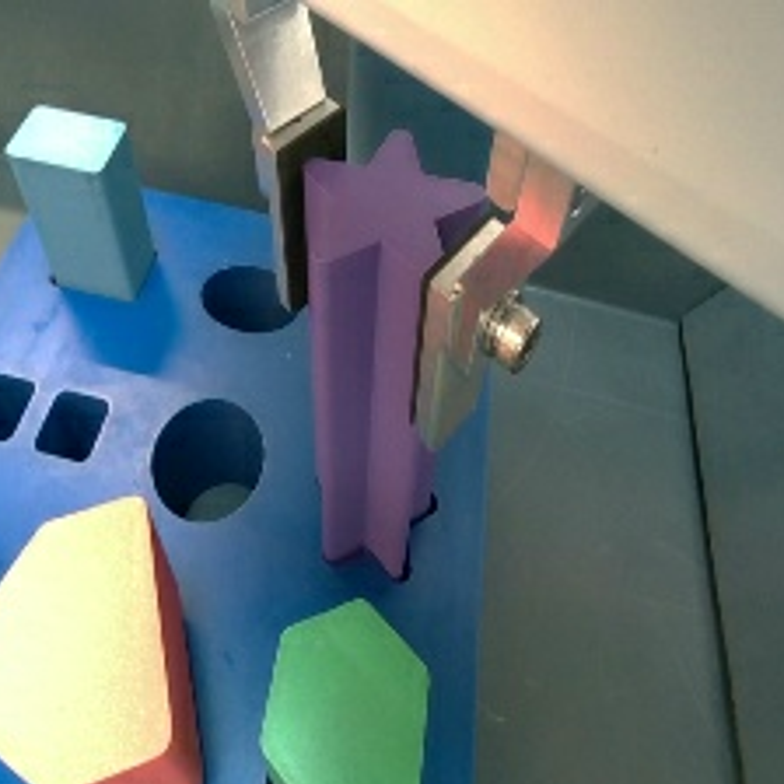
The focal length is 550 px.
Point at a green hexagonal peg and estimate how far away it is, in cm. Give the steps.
Pixel: (344, 736)
Edge pixels: (264, 725), (421, 737)
Apparent size = sqrt((421 - 264)**2 + (737 - 725)**2) = 157 px
Real size ~ 3.5 cm
Distance = focal length * real size / apparent size = 550 * 3.5 / 157 = 12.3 cm
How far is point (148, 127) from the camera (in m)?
0.337
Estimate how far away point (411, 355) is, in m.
0.133
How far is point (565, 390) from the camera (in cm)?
29.7
